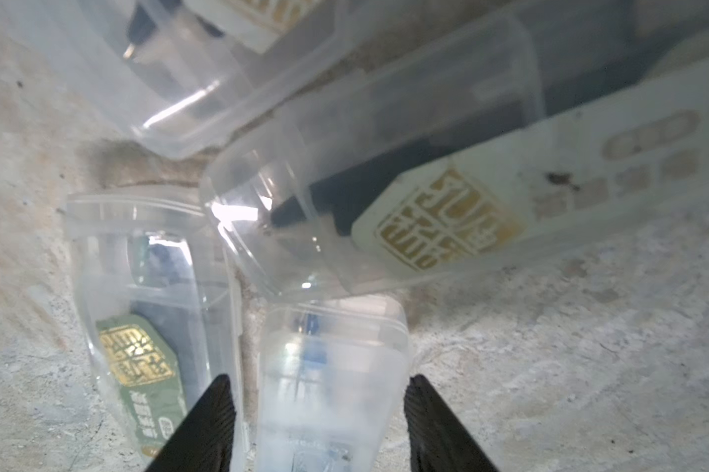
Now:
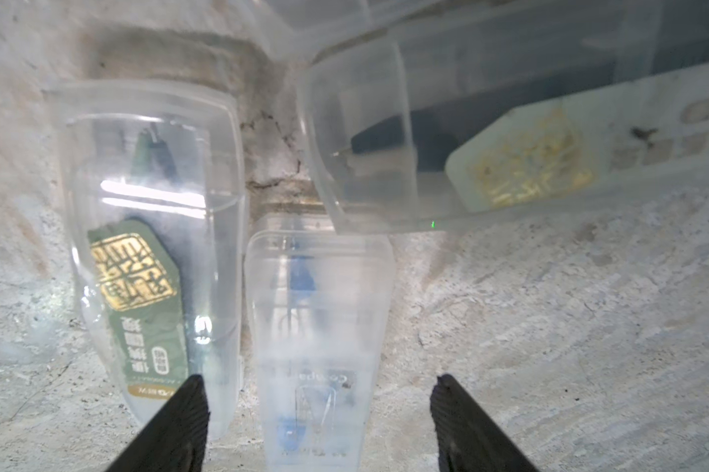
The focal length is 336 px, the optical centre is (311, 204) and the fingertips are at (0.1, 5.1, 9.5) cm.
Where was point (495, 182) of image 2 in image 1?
[410, 244]
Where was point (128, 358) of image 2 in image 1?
[139, 425]
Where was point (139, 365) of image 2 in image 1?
[148, 431]
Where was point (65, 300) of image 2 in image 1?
[84, 368]
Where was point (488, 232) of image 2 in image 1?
[457, 279]
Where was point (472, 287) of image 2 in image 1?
[457, 335]
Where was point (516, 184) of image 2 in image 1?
[435, 244]
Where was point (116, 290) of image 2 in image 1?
[123, 370]
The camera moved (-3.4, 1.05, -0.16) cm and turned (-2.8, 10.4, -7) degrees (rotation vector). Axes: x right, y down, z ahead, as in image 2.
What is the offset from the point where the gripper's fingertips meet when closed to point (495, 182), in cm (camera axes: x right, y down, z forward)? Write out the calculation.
Same point in image 1: (410, 244)
Lens distortion: small
Corrected for the turn = (410, 244) rotated by (2.8, -10.4, 7) degrees = (342, 234)
Parallax in x = 342 - 495 = -153 px
Pixels from centre = 342 - 311 = 31 px
Depth = (focal length × move right - pixels from centre × move ahead) / parallax = (336 × (-3.4) - 31 × (-0.16)) / (-153) = (-1142.4 - (-4.96)) / (-153) = -1137.44 / (-153) = 7.4 cm
Right of the camera = (x - centre x) × depth / focal length = (495 - 311) × 7.4 / 336 = 4.1 cm
Down from the camera = (y - centre y) × depth / focal length = (182 - 204) × 7.4 / 336 = -0.5 cm
From the fingertips = (right, down, depth) - fingertips = (4.1, -0.5, 7.4) - (0.1, 5.1, 9.5) = (4.0, -5.6, -2.1) cm
Between the fingers? no
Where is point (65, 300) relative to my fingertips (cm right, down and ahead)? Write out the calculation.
Same point in image 1: (84, 368)
Lens distortion: small
Corrected for the turn = (84, 368) rotated by (2.8, -10.4, 7) degrees = (-33, 336)
Parallax in x = -33 - 65 = -98 px
Pixels from centre = -33 - 311 = -344 px
Depth = (focal length × move right - pixels from centre × move ahead) / parallax = (336 × (-3.4) - (-344) × (-0.16)) / (-98) = (-1142.4 - 55.04) / (-98) = -1197.44 / (-98) = 12.2 cm
Right of the camera ≈ -9.0 cm
Down from the camera ≈ 3.3 cm
From the fingertips = (right, down, depth) - fingertips = (-9.0, 3.3, 12.2) - (0.1, 5.1, 9.5) = (-9.1, -1.8, 2.7) cm
Between the fingers? no
